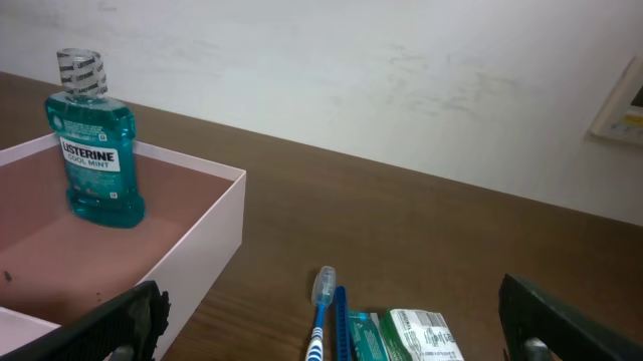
The range from the camera to pixel (305, 285) is 33.0 cm.
The distance from the camera to pixel (584, 72) comes out to 49.6 cm.
Depth-wise, pixel (476, 212) exceeds pixel (245, 292) by 21.7 cm.
Going straight from pixel (476, 212) to pixel (467, 19) covers 30.1 cm.
The 3D distance between pixel (245, 292) and pixel (346, 28) comes to 43.7 cm.
The distance from the camera to pixel (467, 19) comes out to 49.5 cm.
The camera depth at pixel (346, 28) is 53.5 cm.
